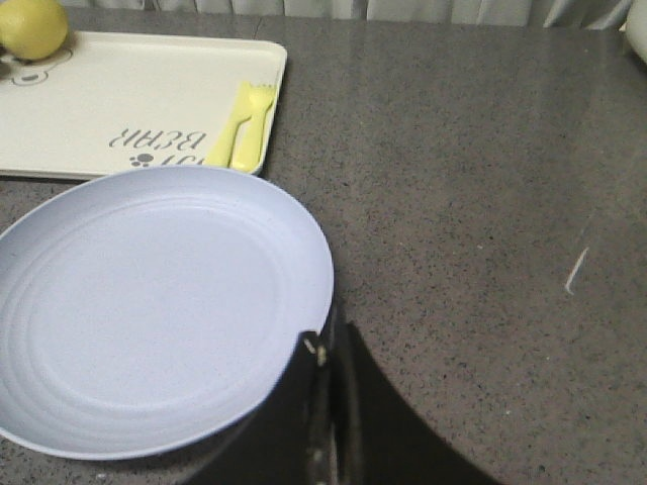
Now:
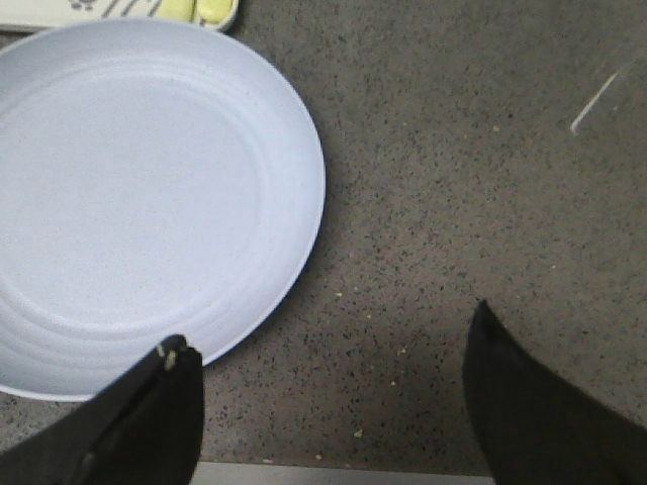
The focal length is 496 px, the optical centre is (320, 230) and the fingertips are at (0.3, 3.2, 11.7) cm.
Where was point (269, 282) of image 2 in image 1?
[282, 367]
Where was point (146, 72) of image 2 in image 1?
[187, 205]
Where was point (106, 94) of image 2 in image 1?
[153, 222]
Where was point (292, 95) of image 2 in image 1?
[309, 220]
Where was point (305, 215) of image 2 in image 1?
[316, 310]
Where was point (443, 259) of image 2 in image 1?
[444, 351]
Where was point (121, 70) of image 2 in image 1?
[168, 204]
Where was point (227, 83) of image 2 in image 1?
[254, 212]
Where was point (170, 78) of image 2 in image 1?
[206, 209]
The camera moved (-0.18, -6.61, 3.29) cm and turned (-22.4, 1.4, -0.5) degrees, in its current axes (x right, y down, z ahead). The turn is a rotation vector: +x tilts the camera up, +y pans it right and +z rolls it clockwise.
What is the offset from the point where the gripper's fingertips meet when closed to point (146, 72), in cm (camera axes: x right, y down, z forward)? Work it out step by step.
In image 1: (187, 205)
Lens distortion: small
Without the rotation = (187, 205) rotated by (22.4, -1.4, 0.5) degrees = (160, -7)
Shift in y = -7 - 72 = -79 px
Pixels from centre = -7 - 230 = -237 px
Depth = (focal length * move down - pixels from centre * move ahead) / shift = (496 * (-6.61) - (-237) * 3.29) / (-79) = (-3278.56 - (-779.73)) / (-79) = -2498.83 / (-79) = 31.6 cm
Right of the camera = (x - centre x) * depth / focal length = (146 - 320) * 31.6 / 496 = -11.1 cm
Down from the camera = (y - centre y) * depth / focal length = (72 - 230) * 31.6 / 496 = -10.1 cm
Offset = (right, down, depth) - fingertips = (-11.1, -10.1, 31.6) - (0.3, 3.2, 11.7) = (-11.4, -13.3, 19.9) cm
Between the fingers? no
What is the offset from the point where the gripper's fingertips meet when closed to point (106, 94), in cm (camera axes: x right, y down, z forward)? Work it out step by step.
In image 1: (153, 222)
Lens distortion: small
Without the rotation = (153, 222) rotated by (22.4, -1.4, 0.5) degrees = (124, 13)
Shift in y = 13 - 94 = -81 px
Pixels from centre = 13 - 230 = -217 px
Depth = (focal length * move down - pixels from centre * move ahead) / shift = (496 * (-6.61) - (-217) * 3.29) / (-81) = (-3278.56 - (-713.93)) / (-81) = -2564.63 / (-81) = 31.7 cm
Right of the camera ≈ -13.5 cm
Down from the camera ≈ -8.6 cm
Offset = (right, down, depth) - fingertips = (-13.5, -8.6, 31.7) - (0.3, 3.2, 11.7) = (-13.8, -11.8, 20.0) cm
Between the fingers? no
